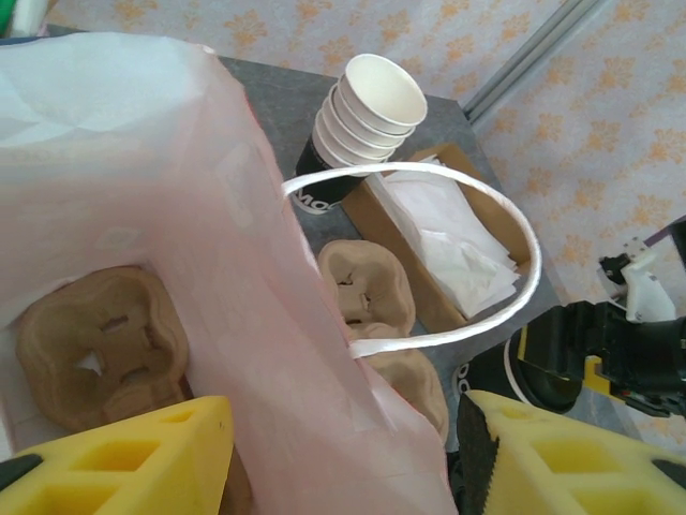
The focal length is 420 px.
the spot at (420, 146) vs the spot at (49, 153) closest: the spot at (49, 153)
the spot at (472, 366) vs the spot at (581, 86) closest: the spot at (472, 366)
the spot at (114, 364) vs the spot at (93, 122) closest: the spot at (93, 122)
the spot at (480, 395) range from camera: 85 millimeters
the spot at (114, 364)–the spot at (93, 122) distance: 225 millimeters
real distance the spot at (420, 146) to the spot at (49, 153): 595 millimeters
